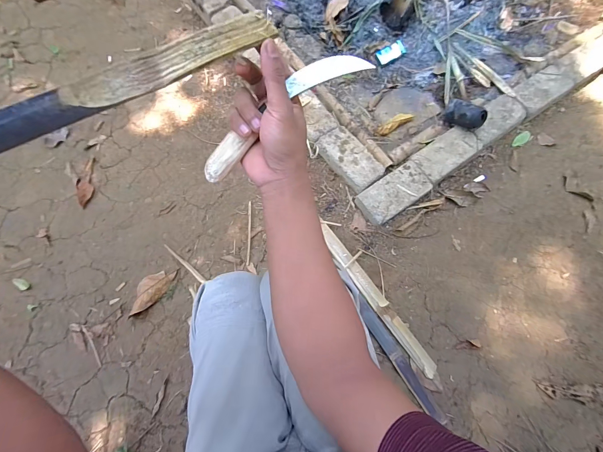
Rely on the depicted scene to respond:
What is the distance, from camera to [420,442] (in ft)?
0.793

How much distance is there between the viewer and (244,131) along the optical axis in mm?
323

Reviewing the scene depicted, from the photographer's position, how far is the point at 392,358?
30.33 inches

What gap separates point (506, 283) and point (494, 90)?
64.8 cm

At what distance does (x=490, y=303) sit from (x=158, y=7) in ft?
5.224

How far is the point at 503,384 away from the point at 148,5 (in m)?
1.775

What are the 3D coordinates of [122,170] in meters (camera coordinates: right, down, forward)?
(-0.584, -0.179, 1.049)

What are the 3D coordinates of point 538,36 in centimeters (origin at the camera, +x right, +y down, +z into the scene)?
(88.5, -70.4, 113.6)

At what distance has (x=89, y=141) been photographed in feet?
3.610

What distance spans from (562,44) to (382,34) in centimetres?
65.2

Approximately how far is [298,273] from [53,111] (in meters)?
0.247

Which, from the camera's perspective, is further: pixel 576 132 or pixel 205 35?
pixel 576 132

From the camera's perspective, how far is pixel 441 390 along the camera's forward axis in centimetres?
74.4

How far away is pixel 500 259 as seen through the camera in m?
0.886

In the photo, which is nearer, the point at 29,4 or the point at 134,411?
the point at 134,411

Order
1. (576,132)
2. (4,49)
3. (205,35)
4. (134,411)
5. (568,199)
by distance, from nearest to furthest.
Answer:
(205,35) → (134,411) → (568,199) → (576,132) → (4,49)

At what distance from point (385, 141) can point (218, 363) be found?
808 millimetres

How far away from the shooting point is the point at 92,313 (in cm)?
89.3

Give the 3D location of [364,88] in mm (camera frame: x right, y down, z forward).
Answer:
(218, -469, 1069)

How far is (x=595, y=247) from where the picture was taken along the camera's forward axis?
87.8 cm

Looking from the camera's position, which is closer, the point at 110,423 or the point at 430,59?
the point at 110,423

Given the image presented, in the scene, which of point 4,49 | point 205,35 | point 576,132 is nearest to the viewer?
point 205,35

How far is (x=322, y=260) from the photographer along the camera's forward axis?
335 mm
